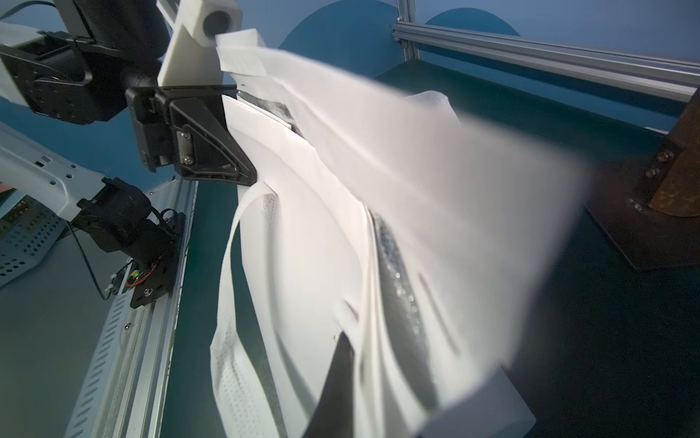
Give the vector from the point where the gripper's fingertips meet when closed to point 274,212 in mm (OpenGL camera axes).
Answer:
(-56, 48, -71)

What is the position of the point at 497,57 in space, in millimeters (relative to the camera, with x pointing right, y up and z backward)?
(287, 272, -475)

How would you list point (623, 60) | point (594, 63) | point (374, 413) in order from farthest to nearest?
point (594, 63) > point (623, 60) > point (374, 413)

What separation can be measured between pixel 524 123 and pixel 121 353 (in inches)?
29.08

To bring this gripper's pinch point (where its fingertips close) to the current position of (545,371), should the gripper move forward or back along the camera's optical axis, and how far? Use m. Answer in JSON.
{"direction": "forward", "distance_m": 0.122}

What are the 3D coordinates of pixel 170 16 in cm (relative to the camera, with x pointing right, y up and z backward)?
(-14.2, 14.0, -19.3)

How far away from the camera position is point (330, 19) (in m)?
0.653

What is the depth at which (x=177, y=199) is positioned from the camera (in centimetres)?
61.8

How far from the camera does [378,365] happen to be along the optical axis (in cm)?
7.3

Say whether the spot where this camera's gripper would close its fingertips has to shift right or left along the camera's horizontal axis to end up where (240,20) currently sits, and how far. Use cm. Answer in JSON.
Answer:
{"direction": "left", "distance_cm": 8.3}

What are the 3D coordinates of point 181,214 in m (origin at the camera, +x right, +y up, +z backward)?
(-0.381, -0.014, -0.555)

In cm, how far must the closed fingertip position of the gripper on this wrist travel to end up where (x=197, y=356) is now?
34.2

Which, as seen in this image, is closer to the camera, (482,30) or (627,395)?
(627,395)

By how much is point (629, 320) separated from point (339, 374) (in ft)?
0.990

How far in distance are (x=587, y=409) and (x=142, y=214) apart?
0.615 metres

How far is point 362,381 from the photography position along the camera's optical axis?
2.71 inches

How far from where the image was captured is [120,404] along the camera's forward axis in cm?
31.5

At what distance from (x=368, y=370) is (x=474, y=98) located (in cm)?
59.9

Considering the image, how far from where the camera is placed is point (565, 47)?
0.390 metres

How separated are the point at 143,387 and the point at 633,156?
2.334ft

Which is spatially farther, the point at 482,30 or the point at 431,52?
the point at 431,52

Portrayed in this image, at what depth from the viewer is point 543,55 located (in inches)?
15.98

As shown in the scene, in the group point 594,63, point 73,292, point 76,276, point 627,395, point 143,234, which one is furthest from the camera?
point 76,276

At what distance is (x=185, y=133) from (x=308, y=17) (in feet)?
1.963

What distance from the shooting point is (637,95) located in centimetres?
34.6

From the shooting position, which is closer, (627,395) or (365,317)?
(365,317)

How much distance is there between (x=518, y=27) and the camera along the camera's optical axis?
0.457 metres
